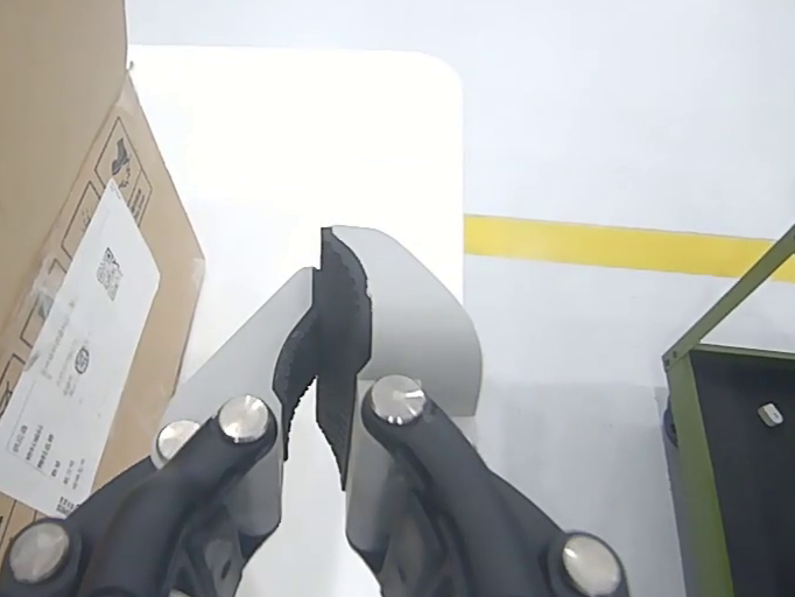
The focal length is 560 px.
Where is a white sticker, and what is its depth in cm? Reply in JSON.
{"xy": [49, 440], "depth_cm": 21.4}
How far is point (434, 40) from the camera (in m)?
1.503
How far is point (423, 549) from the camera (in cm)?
8.0
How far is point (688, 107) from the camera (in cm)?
130.3
